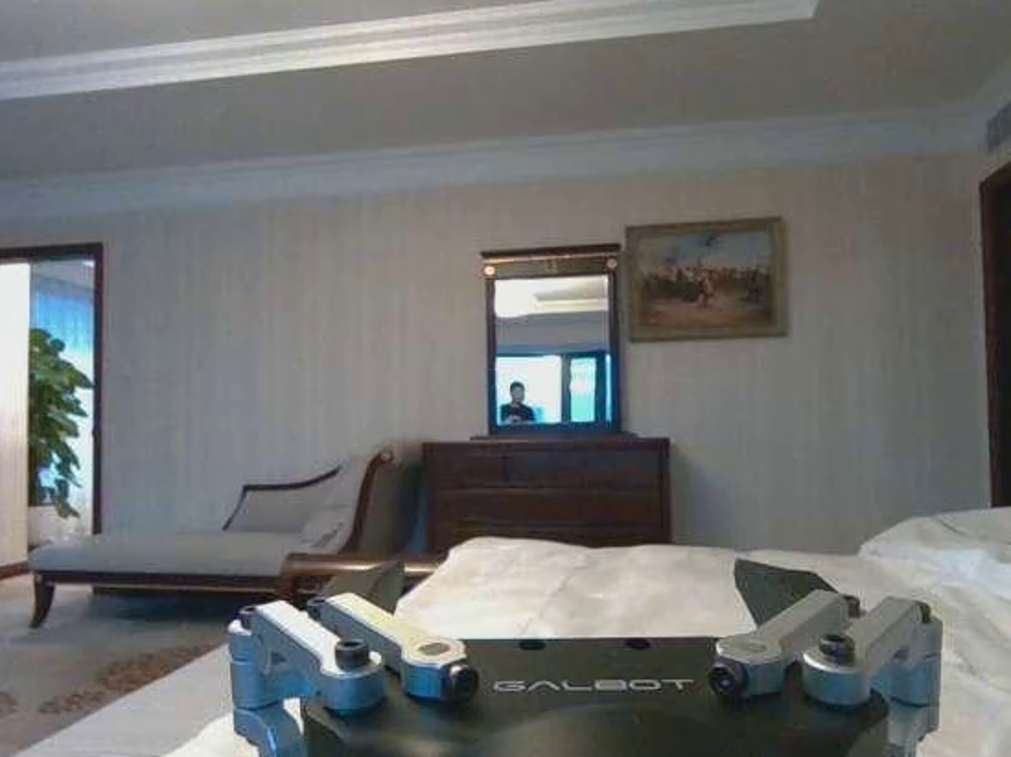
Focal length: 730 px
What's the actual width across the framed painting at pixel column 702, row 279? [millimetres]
784 millimetres
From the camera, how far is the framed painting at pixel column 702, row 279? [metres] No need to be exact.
3.71 metres
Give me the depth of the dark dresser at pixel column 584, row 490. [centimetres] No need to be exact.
328 centimetres
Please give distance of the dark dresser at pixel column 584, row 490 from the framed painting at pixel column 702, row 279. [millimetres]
1286 millimetres
